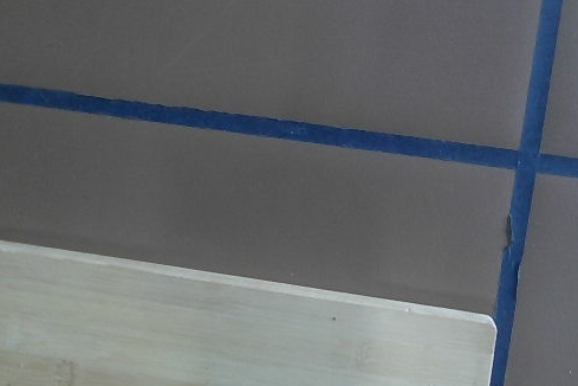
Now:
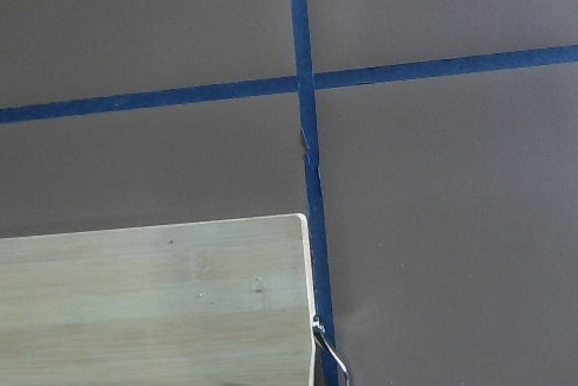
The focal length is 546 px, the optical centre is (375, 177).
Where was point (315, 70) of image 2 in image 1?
[543, 150]
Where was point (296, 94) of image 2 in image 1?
[512, 172]
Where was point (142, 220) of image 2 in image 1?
[295, 277]
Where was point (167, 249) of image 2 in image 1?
[325, 324]
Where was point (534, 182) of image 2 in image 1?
out of view
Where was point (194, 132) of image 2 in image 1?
[380, 188]
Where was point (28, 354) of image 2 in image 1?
out of view
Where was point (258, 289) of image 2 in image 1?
out of view
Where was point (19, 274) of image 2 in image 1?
[141, 311]
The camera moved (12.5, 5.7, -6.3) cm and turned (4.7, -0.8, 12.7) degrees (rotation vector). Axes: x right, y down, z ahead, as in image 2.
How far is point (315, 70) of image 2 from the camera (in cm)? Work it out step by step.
Same point in image 1: (543, 150)
Lens distortion: small
Without the rotation = (543, 150) rotated by (-4.7, 0.8, -12.7) degrees = (546, 157)
Parallax in x = 546 - 315 = 231 px
Pixels from centre = 546 - 375 = 171 px
Depth = (focal length * move right - pixels from centre * move ahead) / parallax = (546 * 12.5 - 171 * (-6.3)) / 231 = (6825 - (-1077.3)) / 231 = 7902.3 / 231 = 34.2 cm
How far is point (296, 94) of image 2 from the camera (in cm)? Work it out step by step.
Same point in image 1: (512, 172)
Lens distortion: small
Without the rotation = (512, 172) rotated by (-4.7, 0.8, -12.7) degrees = (521, 186)
Parallax in x = 521 - 296 = 225 px
Pixels from centre = 521 - 375 = 146 px
Depth = (focal length * move right - pixels from centre * move ahead) / parallax = (546 * 12.5 - 146 * (-6.3)) / 225 = (6825 - (-919.8)) / 225 = 7744.8 / 225 = 34.4 cm
